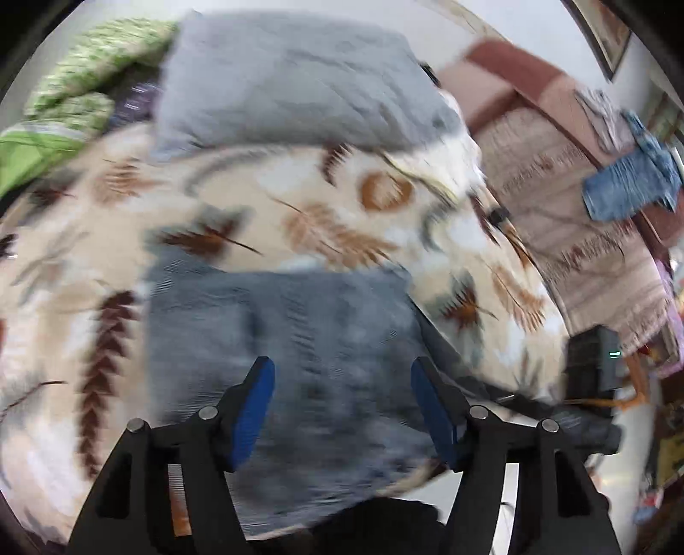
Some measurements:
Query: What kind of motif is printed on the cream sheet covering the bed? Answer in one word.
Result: Leaves
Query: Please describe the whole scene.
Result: A black gripper with blue pads on its fingers is held over a bed where a grey-blue piece of clothing is spread out. A pillow lies near the head of the bed, with some green and white fabric beside it. To the right is a sofa with more clothes draped on it.
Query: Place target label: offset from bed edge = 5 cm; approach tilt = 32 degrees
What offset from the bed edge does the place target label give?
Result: 5 cm
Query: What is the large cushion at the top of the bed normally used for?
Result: It is used to support a person's head while they rest or sleep.
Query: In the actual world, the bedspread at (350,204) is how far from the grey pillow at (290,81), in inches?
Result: 10.3
